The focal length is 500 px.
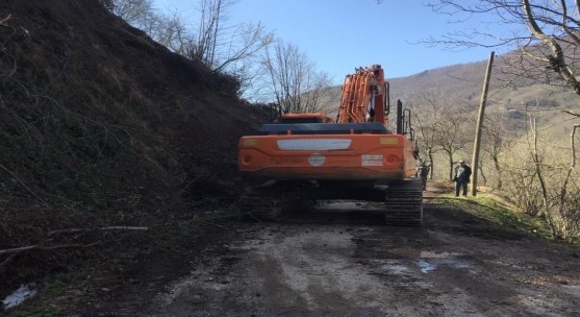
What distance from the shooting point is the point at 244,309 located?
4.59 meters

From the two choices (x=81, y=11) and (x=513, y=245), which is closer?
(x=513, y=245)

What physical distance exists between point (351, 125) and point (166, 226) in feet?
14.0

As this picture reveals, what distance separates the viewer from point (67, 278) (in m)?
5.23

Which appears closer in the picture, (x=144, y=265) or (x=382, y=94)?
(x=144, y=265)

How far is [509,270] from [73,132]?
7630 millimetres

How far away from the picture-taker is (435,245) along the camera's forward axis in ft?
26.4

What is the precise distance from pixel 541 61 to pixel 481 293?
15.0 feet

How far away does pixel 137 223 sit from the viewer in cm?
718

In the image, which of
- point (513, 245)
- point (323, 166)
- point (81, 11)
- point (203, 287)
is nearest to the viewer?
point (203, 287)

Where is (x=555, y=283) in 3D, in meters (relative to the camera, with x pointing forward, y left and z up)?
(5.74, -3.03, -1.42)

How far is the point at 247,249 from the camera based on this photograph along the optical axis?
7465 mm

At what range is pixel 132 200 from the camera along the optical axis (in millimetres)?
8344

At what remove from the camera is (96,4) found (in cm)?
1614

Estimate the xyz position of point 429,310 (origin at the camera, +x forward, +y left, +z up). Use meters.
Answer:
(4.58, -1.27, -1.38)

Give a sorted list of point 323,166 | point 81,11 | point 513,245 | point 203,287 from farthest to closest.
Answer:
1. point 81,11
2. point 323,166
3. point 513,245
4. point 203,287

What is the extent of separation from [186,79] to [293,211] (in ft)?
25.9

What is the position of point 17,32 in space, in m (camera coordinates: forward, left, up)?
(9.96, 5.46, 2.51)

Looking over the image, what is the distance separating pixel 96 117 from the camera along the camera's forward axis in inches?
410

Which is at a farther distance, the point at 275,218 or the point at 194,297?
the point at 275,218

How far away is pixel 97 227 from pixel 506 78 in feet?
22.5

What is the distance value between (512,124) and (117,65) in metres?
26.4

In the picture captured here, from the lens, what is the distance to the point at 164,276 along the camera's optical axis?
18.7 ft
